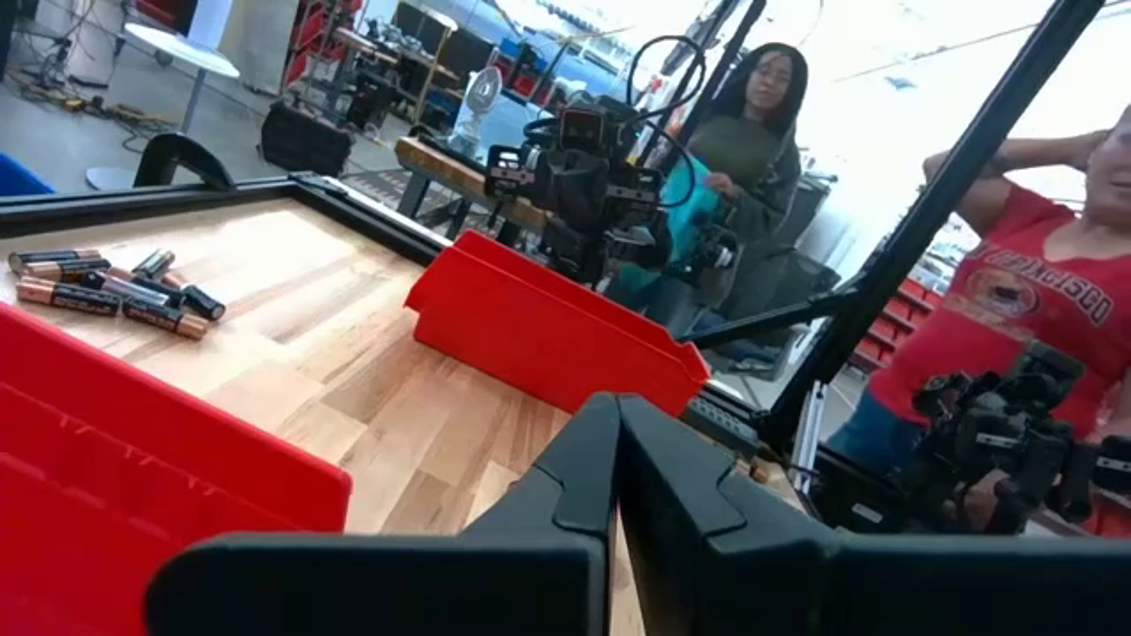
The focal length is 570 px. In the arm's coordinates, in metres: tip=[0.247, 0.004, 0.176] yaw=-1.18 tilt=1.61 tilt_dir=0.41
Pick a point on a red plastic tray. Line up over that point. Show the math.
Red plastic tray: pixel (513, 318)
Going straight down, the gripper lands: below the image
Gap right in the image ~ -0.010 m
Gap up in the image ~ 0.422 m
Image right, in the arm's axes = (cos(yaw), sin(yaw)) = (cos(-1.18), sin(-1.18)) = (0.381, -0.925)
Image up, in the arm's axes = (-sin(yaw), cos(yaw)) = (0.925, 0.381)
Move = gap right * image right + gap up * image up = -0.010 * (0.381, -0.925) + 0.422 * (0.925, 0.381) = (0.387, 0.170) m
Target = tip + move = (0.247, 0.004) + (0.387, 0.170) = (0.634, 0.174) m
Distance to move = sqrt(0.387**2 + 0.170**2) = 0.423 m
Lined up to begin with (within 0.02 m)? 0.423 >= 0.02, so no
